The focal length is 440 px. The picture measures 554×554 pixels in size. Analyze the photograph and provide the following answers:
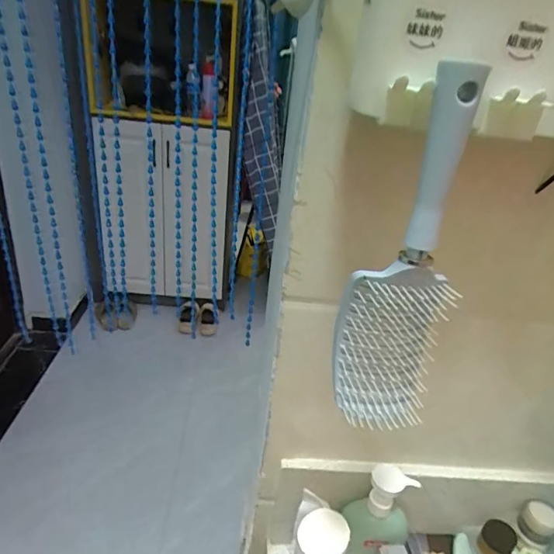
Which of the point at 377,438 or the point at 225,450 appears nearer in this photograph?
the point at 377,438

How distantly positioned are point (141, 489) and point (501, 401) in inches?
58.01

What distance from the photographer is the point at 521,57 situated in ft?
0.861

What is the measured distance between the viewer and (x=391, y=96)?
0.848ft

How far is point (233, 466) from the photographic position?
1621 mm

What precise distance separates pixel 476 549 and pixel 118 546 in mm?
1227

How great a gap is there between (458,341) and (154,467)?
60.73 inches

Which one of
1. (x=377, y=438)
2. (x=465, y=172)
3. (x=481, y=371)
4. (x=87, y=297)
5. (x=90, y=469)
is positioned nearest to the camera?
(x=465, y=172)

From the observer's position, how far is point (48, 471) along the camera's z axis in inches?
63.96

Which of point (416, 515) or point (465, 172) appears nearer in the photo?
point (465, 172)

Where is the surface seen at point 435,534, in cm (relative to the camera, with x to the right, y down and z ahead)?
(20.8, 33.8, 57.6)

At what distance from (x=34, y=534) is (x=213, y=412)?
2.419 ft

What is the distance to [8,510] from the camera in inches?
57.42

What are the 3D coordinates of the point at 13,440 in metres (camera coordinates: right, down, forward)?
(-1.020, 0.632, 1.700)

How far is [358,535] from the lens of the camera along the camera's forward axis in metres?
0.525

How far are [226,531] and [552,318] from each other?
130.2 cm

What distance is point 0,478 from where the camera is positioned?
1.561 m

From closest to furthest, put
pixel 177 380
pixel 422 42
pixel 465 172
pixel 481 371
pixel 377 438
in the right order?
pixel 422 42, pixel 465 172, pixel 481 371, pixel 377 438, pixel 177 380

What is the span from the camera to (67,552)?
4.429ft

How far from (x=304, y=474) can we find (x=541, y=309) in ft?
1.068

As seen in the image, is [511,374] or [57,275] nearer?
[511,374]

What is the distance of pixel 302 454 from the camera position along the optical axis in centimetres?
54.1

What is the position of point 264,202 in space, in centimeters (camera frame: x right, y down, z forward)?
(-6.0, -37.7, 220.8)
